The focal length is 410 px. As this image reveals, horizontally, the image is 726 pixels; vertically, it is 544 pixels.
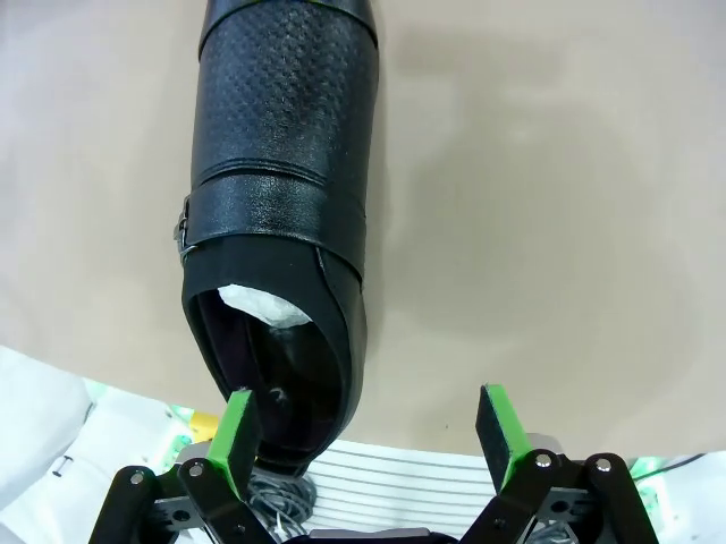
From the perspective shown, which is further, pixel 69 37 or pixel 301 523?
pixel 301 523

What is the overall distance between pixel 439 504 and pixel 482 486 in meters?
0.079

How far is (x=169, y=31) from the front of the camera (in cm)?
18.3

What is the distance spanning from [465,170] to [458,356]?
114 millimetres

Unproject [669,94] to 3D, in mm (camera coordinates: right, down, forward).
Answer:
(160, -97, 155)

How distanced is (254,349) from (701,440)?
367 mm

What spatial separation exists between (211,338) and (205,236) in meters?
0.052

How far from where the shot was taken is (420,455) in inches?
19.24

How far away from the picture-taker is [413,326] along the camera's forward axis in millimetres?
242

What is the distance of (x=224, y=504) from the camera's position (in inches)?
3.16

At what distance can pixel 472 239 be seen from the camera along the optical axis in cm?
21.2

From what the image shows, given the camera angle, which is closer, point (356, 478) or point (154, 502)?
point (154, 502)

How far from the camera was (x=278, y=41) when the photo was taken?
134 millimetres

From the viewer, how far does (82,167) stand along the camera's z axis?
23.0 centimetres

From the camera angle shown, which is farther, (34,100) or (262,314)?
(34,100)

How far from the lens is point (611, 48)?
0.502ft

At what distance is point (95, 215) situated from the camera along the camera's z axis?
246 millimetres

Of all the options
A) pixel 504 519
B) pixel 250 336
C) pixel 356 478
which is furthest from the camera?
pixel 356 478

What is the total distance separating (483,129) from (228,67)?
12.1cm

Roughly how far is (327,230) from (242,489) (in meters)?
0.088

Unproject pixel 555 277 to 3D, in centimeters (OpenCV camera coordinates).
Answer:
(10.7, -0.2, 21.3)

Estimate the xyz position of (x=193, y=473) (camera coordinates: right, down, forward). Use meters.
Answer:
(-0.043, 0.049, 0.090)

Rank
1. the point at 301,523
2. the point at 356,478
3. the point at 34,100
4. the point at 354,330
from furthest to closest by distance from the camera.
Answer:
the point at 301,523 > the point at 356,478 > the point at 34,100 > the point at 354,330
